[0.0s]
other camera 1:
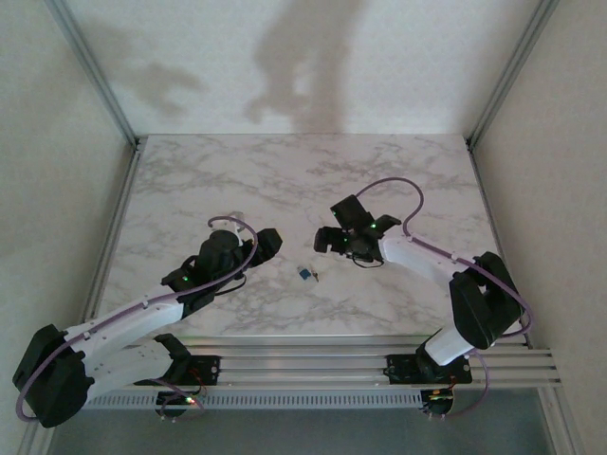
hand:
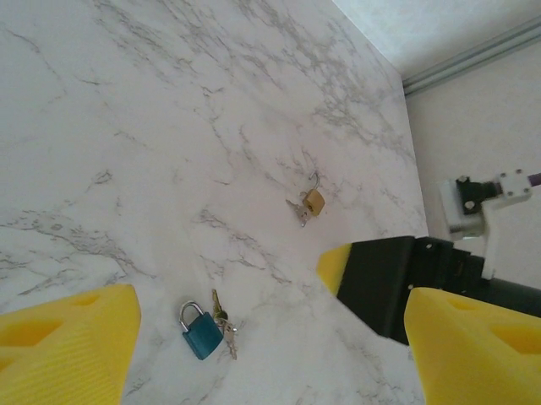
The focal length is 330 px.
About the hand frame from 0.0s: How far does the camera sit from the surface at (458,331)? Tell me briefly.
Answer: 0.071 m or so.
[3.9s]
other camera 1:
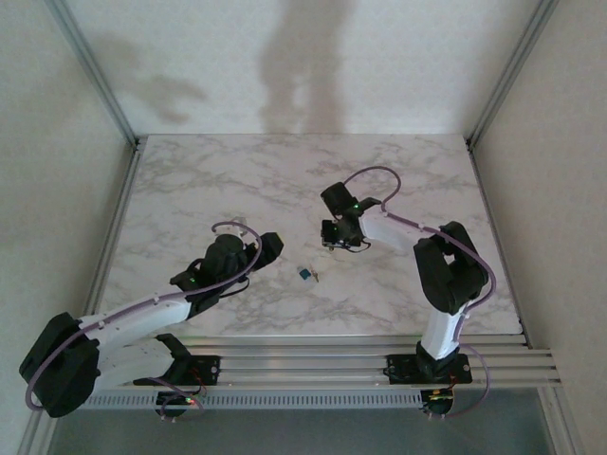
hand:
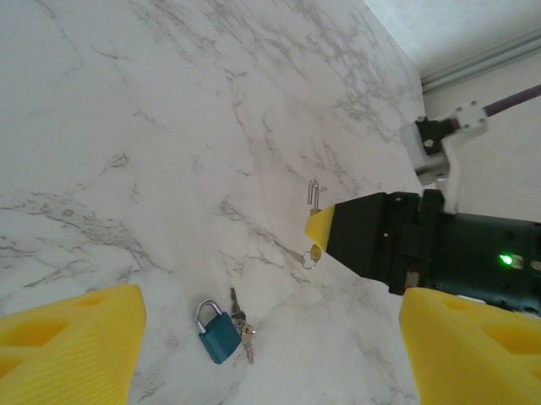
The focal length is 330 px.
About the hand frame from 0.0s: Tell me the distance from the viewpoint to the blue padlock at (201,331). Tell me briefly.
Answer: Maybe 0.243 m.
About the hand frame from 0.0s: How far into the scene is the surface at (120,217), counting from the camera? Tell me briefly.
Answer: Roughly 0.230 m from the viewpoint.
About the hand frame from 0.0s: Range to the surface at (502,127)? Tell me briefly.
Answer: Roughly 0.668 m from the viewpoint.
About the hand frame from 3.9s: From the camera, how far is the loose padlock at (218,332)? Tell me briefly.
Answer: Its depth is about 0.223 m.
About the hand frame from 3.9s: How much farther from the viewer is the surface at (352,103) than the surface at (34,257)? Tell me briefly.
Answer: Just about 0.304 m.
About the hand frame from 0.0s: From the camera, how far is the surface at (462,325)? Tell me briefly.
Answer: It's roughly 0.070 m from the lens.
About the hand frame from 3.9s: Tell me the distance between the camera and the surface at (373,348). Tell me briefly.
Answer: 0.385 m, roughly.
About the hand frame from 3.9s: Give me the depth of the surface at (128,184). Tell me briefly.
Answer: I'd say 0.208 m.
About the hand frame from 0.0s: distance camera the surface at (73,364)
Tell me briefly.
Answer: I'd say 0.067 m.
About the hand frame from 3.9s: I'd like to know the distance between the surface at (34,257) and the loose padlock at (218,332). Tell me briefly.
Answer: My estimate is 0.118 m.
